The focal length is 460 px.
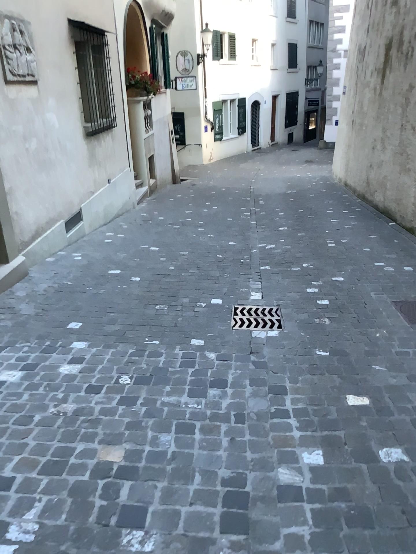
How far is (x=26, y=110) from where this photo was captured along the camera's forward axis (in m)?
4.65

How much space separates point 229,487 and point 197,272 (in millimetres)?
2932

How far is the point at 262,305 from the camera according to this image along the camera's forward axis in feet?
12.3

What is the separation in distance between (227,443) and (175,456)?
0.24 meters

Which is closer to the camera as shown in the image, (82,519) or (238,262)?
(82,519)

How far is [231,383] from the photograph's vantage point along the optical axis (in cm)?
254

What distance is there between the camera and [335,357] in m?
2.81

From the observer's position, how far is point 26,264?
4.86 metres

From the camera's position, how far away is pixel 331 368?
267 cm

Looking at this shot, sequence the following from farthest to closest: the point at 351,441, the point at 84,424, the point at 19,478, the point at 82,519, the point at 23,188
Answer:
the point at 23,188, the point at 84,424, the point at 351,441, the point at 19,478, the point at 82,519

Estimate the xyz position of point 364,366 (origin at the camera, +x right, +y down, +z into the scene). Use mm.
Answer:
(906, 548, 2670)

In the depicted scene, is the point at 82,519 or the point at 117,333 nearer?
the point at 82,519

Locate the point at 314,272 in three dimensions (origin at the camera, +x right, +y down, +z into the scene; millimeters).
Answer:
(1047, 17, 4523)

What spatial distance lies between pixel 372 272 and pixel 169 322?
7.02 feet

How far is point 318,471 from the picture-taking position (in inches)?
72.2

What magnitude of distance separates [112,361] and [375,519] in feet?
5.53

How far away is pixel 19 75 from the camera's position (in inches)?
179

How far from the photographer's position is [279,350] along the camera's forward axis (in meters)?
2.94

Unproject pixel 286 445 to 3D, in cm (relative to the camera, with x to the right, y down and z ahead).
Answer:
(34, 76, 201)

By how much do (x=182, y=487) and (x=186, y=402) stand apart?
597mm

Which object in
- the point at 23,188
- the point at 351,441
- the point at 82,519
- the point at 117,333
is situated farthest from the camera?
the point at 23,188

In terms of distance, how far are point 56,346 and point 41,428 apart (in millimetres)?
943

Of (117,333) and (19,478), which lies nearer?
(19,478)
